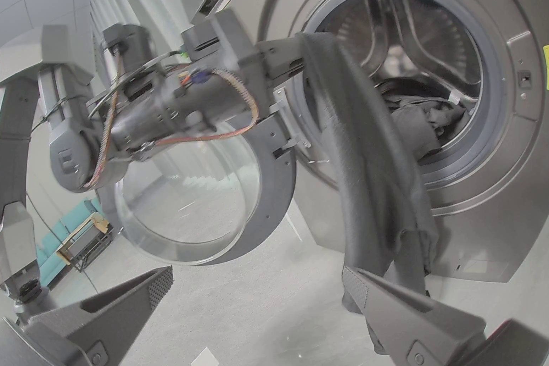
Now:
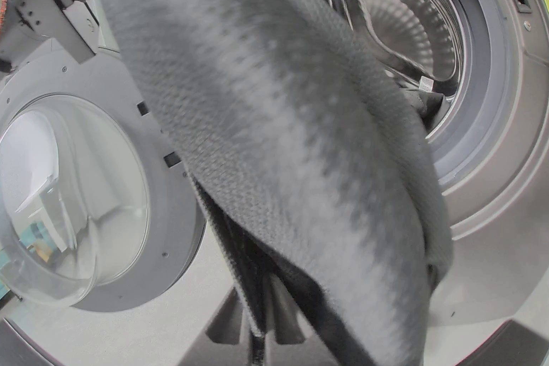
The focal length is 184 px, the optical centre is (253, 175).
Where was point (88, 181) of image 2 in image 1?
[214, 172]
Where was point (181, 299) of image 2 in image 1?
[249, 253]
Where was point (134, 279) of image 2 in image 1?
[242, 236]
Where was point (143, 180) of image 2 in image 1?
[257, 169]
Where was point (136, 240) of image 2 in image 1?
[248, 209]
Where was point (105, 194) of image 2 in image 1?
[228, 180]
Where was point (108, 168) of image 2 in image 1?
[231, 162]
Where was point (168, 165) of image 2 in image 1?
[276, 157]
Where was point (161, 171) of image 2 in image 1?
[270, 162]
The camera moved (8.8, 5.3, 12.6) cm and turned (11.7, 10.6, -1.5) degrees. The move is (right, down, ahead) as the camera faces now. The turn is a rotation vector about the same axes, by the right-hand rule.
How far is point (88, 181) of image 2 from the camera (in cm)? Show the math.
Match in image 1: (214, 172)
Lens distortion: too large to triangulate
Depth ≈ 19.9 cm
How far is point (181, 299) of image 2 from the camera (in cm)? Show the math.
Match in image 1: (249, 253)
Lens distortion: too large to triangulate
Depth ≈ 53.7 cm
